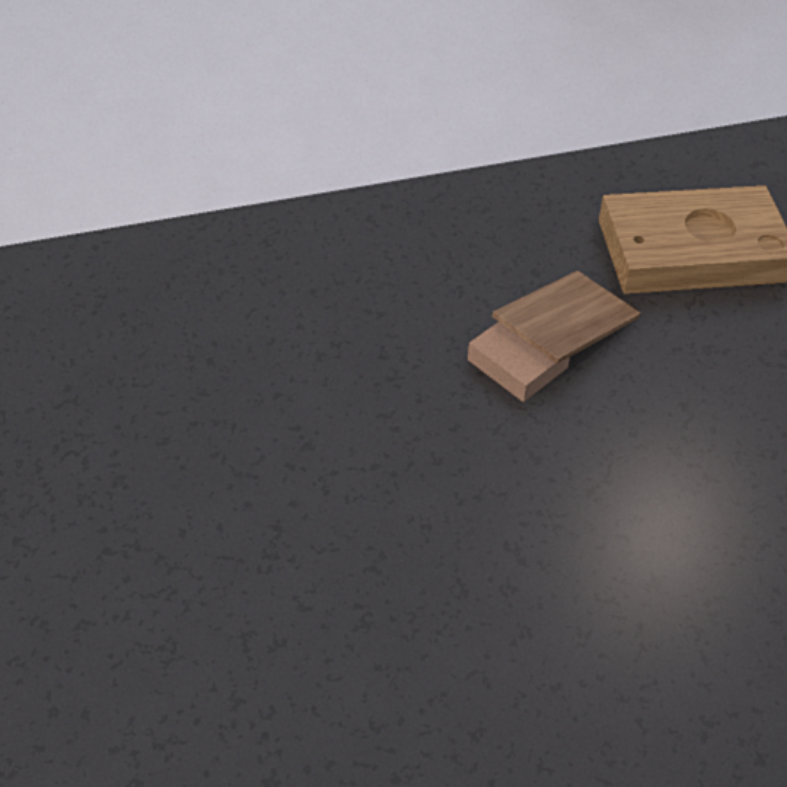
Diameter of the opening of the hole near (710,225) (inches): 2.0
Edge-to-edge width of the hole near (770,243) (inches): 1.0
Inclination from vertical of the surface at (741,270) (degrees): 0
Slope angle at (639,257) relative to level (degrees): 0
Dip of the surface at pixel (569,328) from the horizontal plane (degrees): 13
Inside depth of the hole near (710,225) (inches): 0.4
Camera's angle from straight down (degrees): 40
